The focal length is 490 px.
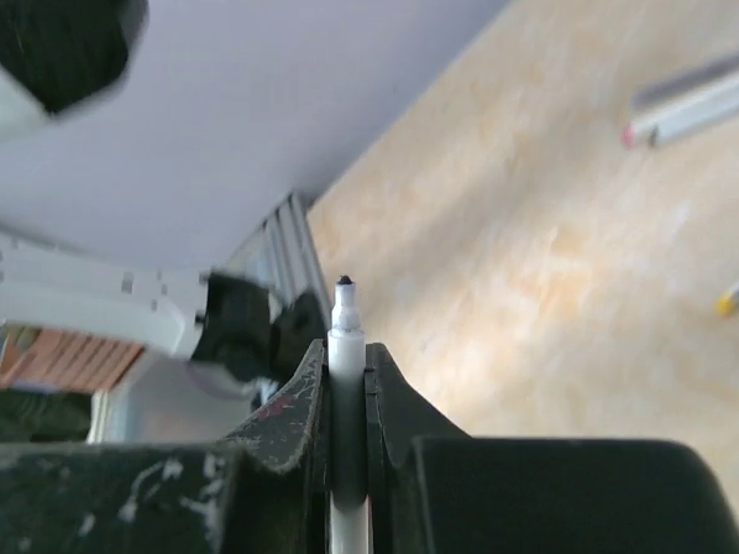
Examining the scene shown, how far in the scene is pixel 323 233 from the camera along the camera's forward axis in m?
0.65

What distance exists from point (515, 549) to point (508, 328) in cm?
37.7

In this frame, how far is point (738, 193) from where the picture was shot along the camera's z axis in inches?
12.41

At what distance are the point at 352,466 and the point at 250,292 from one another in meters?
0.39

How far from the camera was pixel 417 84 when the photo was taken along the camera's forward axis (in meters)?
0.68

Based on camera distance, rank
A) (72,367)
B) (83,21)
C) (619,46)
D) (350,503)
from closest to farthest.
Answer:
1. (350,503)
2. (83,21)
3. (619,46)
4. (72,367)

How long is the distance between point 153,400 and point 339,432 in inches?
31.31

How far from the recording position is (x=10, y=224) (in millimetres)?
667

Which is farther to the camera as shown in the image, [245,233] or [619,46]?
[245,233]

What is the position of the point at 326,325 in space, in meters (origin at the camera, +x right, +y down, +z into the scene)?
(-0.049, 0.056, 0.559)

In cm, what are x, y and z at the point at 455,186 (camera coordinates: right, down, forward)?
(8.9, -9.4, 50.5)

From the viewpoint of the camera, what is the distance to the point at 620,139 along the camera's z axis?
1.288ft

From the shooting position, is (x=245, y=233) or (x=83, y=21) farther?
(x=245, y=233)

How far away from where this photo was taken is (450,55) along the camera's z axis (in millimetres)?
655

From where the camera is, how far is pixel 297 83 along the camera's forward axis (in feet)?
2.10

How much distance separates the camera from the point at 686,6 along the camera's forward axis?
0.40m

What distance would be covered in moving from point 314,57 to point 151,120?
0.742 feet

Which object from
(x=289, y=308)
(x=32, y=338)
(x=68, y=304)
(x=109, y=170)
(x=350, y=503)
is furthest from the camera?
(x=32, y=338)

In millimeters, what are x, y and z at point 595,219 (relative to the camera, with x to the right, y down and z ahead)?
(177, -45, 380)

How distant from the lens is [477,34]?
2.031 ft

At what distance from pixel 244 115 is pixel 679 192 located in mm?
521

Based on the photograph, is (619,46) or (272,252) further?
(272,252)

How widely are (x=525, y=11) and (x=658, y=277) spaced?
14.60 inches
